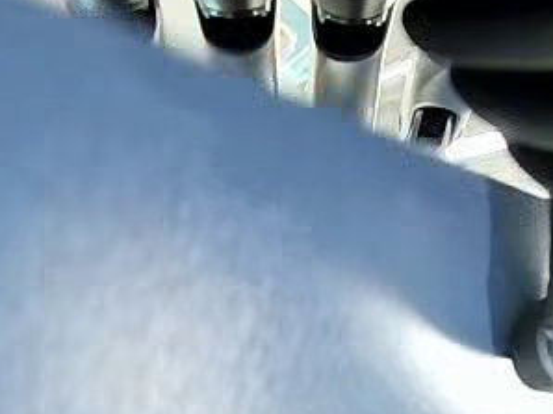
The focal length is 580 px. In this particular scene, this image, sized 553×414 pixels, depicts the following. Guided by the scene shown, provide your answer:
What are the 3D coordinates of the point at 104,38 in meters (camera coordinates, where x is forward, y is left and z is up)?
(0.064, 0.018, 0.017)

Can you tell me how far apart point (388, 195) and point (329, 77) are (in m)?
0.050

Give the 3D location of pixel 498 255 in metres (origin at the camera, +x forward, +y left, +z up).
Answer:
(0.106, -0.041, -0.009)

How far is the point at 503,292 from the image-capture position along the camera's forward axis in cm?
11.0

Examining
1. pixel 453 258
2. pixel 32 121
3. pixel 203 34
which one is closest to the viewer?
pixel 32 121

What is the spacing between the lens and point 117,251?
68 millimetres

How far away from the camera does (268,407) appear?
8.4 centimetres

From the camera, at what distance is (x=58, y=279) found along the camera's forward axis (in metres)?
0.064

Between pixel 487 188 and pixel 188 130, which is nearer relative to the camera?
pixel 188 130

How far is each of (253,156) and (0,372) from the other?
39mm

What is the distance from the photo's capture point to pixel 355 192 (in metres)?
0.088

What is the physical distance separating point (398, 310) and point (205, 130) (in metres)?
0.047

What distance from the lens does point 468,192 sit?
0.329ft

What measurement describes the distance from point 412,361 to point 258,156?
5.1 cm

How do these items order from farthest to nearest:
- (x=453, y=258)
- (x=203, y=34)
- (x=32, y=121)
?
1. (x=203, y=34)
2. (x=453, y=258)
3. (x=32, y=121)

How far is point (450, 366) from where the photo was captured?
4.25 inches

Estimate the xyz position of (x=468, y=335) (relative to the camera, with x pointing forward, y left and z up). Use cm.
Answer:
(10.9, -3.7, -2.5)

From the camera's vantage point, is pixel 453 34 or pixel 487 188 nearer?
pixel 453 34

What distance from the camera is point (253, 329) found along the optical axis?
79mm

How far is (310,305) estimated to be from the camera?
8.5 centimetres

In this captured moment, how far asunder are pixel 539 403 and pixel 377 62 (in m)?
0.086

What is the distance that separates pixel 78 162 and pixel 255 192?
0.023 m

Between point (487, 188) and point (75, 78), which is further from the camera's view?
point (487, 188)
